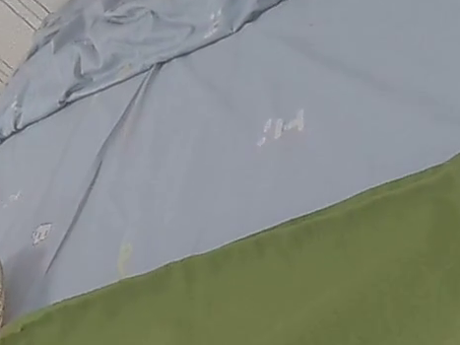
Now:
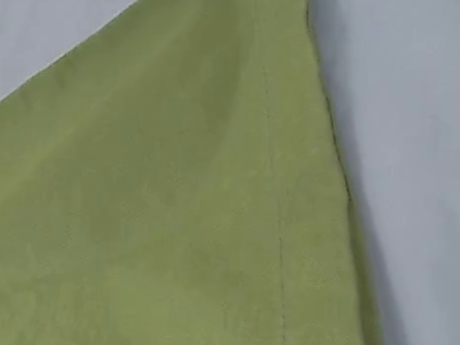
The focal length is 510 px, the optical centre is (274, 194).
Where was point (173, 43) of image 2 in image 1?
[418, 237]
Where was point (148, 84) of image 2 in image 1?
[404, 265]
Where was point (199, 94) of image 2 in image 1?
[442, 277]
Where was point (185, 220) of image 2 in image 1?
out of view
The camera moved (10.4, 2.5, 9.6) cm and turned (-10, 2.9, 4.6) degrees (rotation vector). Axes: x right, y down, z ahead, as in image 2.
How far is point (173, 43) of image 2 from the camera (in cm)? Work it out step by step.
Match in image 1: (418, 237)
Lens distortion: small
With the camera's turn undone = (418, 237) rotated by (10, -2.9, -4.6) degrees = (390, 137)
Shift in x = 390 - 173 = 217 px
Pixels from centre = 390 - 274 = 116 px
Depth = (focal length × move right - pixels from centre × move ahead) / shift = (510 × 10.4 - 116 × 9.6) / 217 = (5304 - 1113.6) / 217 = 4190.4 / 217 = 19.3 cm
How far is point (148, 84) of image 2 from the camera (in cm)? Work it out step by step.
Match in image 1: (404, 265)
Lens distortion: small
With the camera's turn undone = (404, 265) rotated by (10, -2.9, -4.6) degrees = (378, 166)
Shift in x = 378 - 148 = 230 px
Pixels from centre = 378 - 274 = 104 px
Depth = (focal length × move right - pixels from centre × move ahead) / shift = (510 × 10.4 - 104 × 9.6) / 230 = (5304 - 998.4) / 230 = 4305.6 / 230 = 18.7 cm
